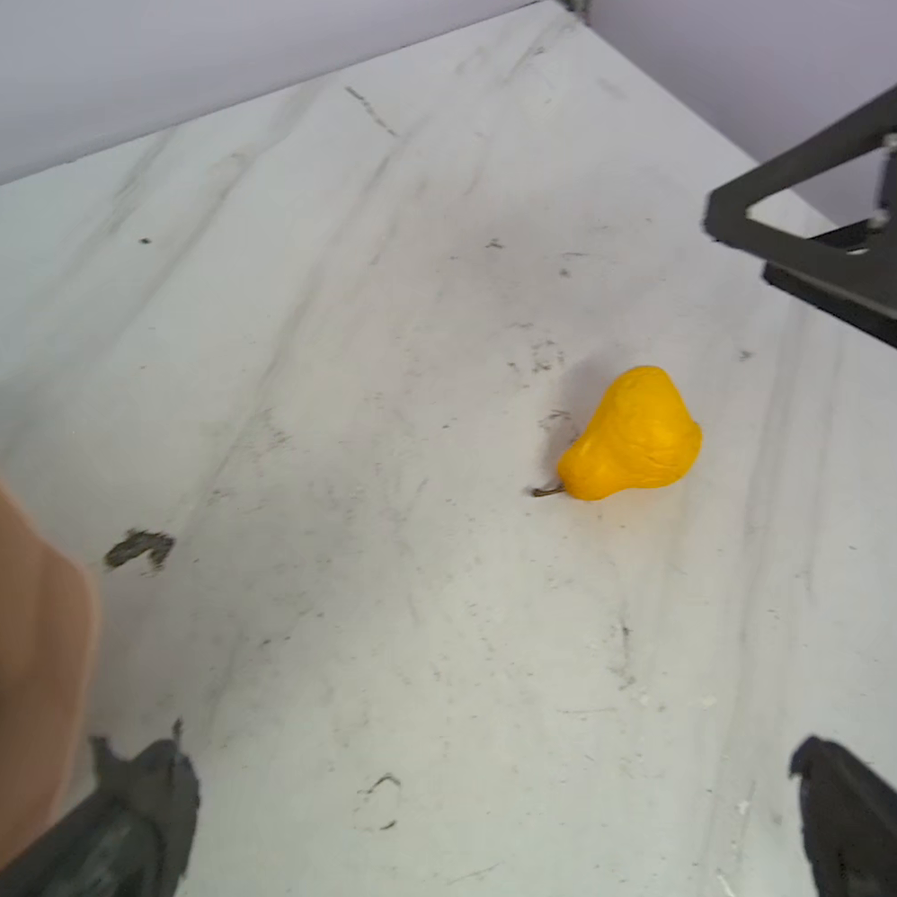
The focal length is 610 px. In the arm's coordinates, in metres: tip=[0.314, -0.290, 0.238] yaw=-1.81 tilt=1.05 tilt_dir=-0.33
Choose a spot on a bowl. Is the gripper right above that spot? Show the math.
Bowl: pixel (44, 592)
Spot straight below the gripper: (431, 827)
Offset right in the image ≈ -0.172 m
Offset up in the image ≈ 0.078 m
Image right, in the arm's axes = (cos(yaw), sin(yaw)) = (cos(-1.81), sin(-1.81)) = (-0.237, -0.972)
Image up, in the arm's axes = (-sin(yaw), cos(yaw)) = (0.972, -0.237)
Move = offset right × image right + offset up × image up = -0.172 × (-0.237, -0.972) + 0.078 × (0.972, -0.237) = (0.117, 0.149) m
New position = tip + move = (0.314, -0.290) + (0.117, 0.149) = (0.431, -0.141) m
Length of the move = √(0.117² + 0.149²) = 0.189 m
Lined up (within 0.02 m)? 0.189 ≥ 0.02, so no
